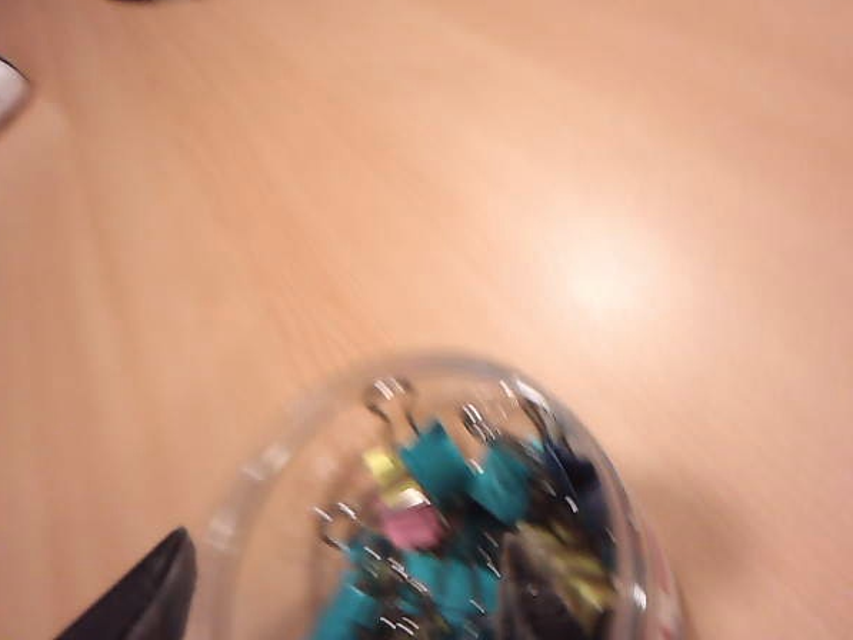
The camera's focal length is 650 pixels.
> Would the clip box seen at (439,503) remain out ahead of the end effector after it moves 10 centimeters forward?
no
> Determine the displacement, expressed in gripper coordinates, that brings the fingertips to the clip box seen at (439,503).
right: 1.8 centimeters / down: 6.6 centimeters / forward: 6.5 centimeters
